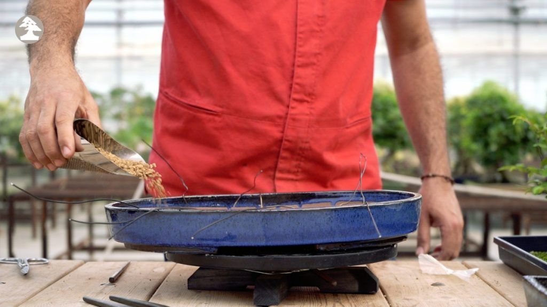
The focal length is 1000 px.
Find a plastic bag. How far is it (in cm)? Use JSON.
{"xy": [440, 268], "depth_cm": 163.2}
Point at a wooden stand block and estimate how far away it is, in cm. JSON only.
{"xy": [284, 281], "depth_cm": 146.0}
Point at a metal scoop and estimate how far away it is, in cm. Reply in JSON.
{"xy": [93, 154], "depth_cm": 150.9}
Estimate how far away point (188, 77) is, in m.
1.891
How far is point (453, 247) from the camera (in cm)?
197.9
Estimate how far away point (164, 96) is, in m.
1.954
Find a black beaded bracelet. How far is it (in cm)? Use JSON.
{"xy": [438, 175], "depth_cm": 206.0}
